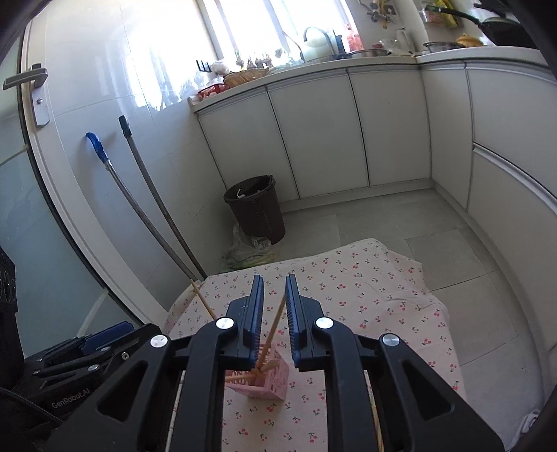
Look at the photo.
Which one is more in the foreground, the basket at pixel column 235, row 79 or the pink holder? Answer: Closer: the pink holder
The dark bin at pixel column 256, row 211 to the pink holder at pixel column 271, row 388, how far? Answer: I get 0.798 m.
Camera-to-dark bin at pixel column 256, row 211 range? Answer: That's 0.967 m.
